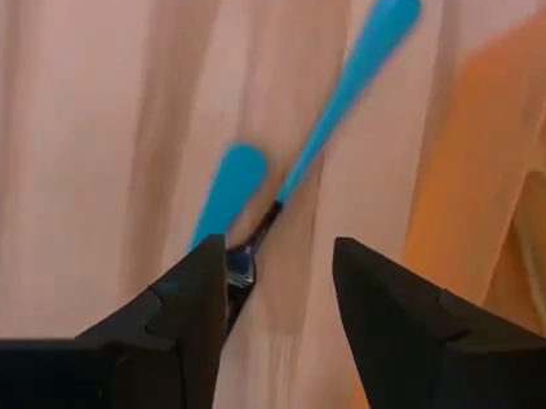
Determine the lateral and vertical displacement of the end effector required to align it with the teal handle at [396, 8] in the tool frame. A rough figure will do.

6 centimeters right and 6 centimeters up should do it.

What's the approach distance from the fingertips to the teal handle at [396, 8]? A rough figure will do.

11 centimeters ahead.

